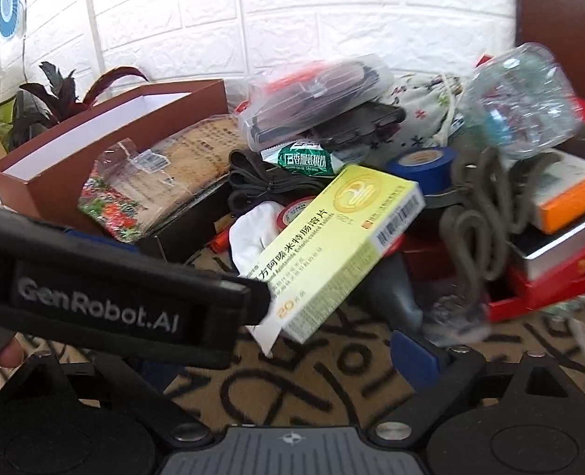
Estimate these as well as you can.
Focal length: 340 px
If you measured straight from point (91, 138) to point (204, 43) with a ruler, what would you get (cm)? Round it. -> 21 centimetres
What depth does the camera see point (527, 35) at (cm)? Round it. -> 23 centimetres
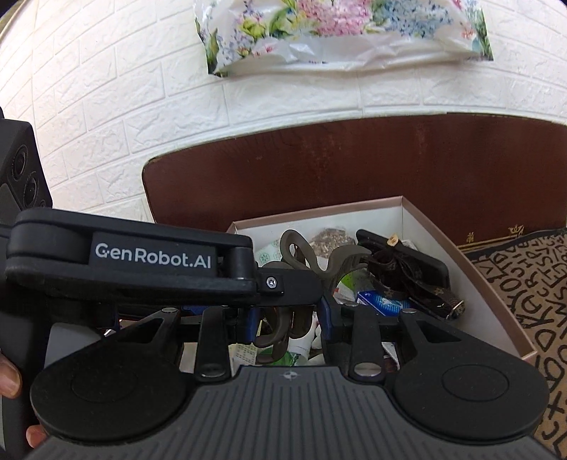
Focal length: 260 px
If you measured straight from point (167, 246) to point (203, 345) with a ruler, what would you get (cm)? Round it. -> 3 centimetres
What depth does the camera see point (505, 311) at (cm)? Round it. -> 14 centimetres
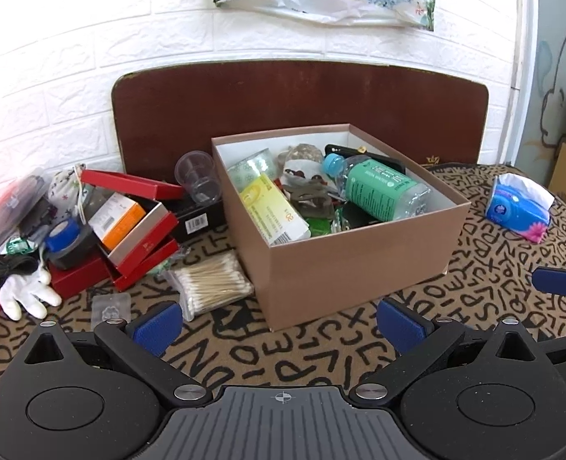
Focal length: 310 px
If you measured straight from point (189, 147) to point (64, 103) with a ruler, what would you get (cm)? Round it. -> 24 centimetres
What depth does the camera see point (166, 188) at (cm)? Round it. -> 41 centimetres
